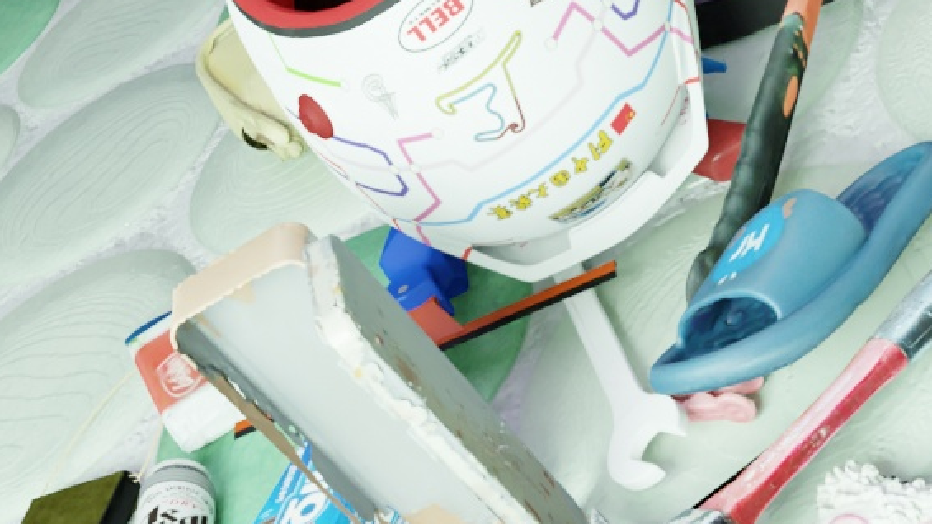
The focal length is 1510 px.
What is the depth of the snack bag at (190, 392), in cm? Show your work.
Opposite edges: (135, 330), (216, 440)
Physical size ≈ 8.7 cm
Size in the image = sqrt((216 - 135)^2 + (440 - 330)^2) = 137 px
Depth = focal length * physical size / size in the image = 1510 * 8.7 / 137 = 95.9 cm
